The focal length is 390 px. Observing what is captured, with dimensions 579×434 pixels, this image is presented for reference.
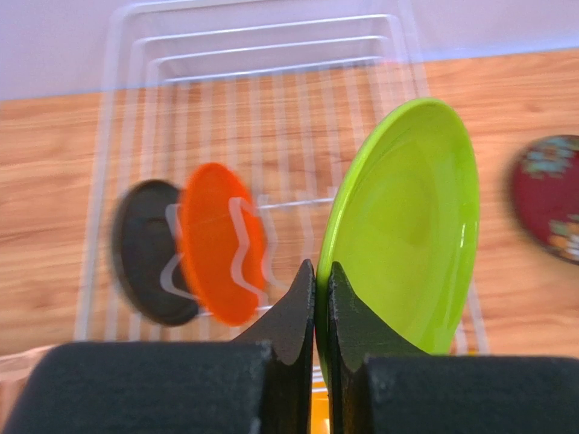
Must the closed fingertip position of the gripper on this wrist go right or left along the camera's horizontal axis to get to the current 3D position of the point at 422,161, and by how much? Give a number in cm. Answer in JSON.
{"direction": "right", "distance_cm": 5.6}

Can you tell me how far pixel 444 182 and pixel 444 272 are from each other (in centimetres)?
5.5

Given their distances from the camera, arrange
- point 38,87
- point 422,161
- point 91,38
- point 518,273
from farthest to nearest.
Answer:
point 38,87
point 91,38
point 518,273
point 422,161

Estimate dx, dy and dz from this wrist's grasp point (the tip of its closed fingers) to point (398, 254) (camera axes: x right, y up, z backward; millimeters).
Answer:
(45, 1, -54)

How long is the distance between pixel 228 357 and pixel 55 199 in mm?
538

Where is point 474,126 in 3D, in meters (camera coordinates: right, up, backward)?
(0.231, 0.112, -0.468)

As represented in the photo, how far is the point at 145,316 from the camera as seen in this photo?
1.089ft

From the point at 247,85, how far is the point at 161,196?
0.22 m

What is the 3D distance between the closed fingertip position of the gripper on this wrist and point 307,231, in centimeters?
29.6

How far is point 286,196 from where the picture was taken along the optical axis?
0.46 meters

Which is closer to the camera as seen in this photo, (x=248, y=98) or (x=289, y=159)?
(x=289, y=159)

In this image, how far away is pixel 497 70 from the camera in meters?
0.49

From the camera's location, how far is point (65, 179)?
0.51 m

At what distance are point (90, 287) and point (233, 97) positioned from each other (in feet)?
0.93

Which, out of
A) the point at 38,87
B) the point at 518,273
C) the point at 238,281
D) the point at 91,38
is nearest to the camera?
the point at 238,281

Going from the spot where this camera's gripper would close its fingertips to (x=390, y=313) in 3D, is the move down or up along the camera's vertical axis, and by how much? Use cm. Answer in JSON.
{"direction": "down", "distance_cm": 3.0}

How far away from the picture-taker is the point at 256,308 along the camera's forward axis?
38.4cm

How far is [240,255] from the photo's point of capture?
1.229 ft

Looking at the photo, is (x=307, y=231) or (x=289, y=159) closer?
(x=307, y=231)

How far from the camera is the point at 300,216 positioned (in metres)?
0.45

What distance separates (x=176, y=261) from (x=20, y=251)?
0.23 meters

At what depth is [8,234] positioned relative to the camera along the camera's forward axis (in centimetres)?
48.7

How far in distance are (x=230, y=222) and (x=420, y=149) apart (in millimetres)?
220

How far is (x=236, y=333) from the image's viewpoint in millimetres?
413

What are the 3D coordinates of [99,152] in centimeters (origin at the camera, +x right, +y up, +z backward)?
(-23.7, 8.0, -51.2)

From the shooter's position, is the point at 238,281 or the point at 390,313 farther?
the point at 238,281

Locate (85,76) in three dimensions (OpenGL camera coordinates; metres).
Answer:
(-0.259, 0.180, -0.525)
